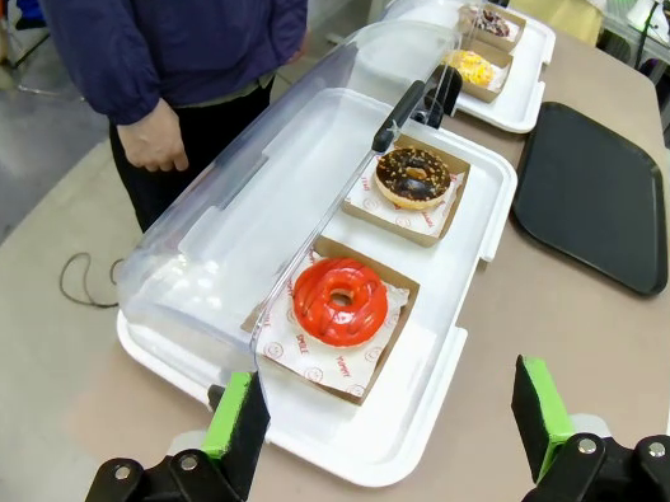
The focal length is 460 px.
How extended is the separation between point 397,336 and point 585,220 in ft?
1.166

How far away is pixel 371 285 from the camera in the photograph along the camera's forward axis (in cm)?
44.1

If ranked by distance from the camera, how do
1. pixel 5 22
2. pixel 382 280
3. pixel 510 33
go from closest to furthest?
pixel 382 280, pixel 510 33, pixel 5 22

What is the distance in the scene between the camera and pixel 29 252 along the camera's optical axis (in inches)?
55.65

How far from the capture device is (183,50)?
55.5 centimetres

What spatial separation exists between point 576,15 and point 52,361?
2117 mm

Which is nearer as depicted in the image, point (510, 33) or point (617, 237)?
point (617, 237)

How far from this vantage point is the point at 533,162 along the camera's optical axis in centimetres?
64.0

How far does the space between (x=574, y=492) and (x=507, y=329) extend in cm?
43.0

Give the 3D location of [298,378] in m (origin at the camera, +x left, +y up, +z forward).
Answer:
(0.035, -0.119, 0.419)

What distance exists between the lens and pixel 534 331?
1.576 feet

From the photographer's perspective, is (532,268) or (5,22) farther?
(5,22)

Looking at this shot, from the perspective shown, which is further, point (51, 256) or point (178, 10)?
point (51, 256)

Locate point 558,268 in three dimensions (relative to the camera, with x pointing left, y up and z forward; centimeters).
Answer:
(-28.1, -2.4, 53.4)

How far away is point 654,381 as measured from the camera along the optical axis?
45.6 centimetres

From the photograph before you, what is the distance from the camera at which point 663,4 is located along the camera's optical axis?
143.0 centimetres

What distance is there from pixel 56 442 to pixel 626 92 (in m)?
1.740

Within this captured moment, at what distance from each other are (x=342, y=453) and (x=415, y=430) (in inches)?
2.65

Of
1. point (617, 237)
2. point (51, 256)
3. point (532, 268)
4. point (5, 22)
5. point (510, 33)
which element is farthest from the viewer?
point (5, 22)

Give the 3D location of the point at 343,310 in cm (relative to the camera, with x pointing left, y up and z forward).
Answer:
(-0.8, -5.6, 42.9)

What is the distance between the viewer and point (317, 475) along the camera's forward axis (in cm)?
37.4

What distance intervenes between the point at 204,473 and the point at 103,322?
1435 mm

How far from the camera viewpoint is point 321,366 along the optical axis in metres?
0.428
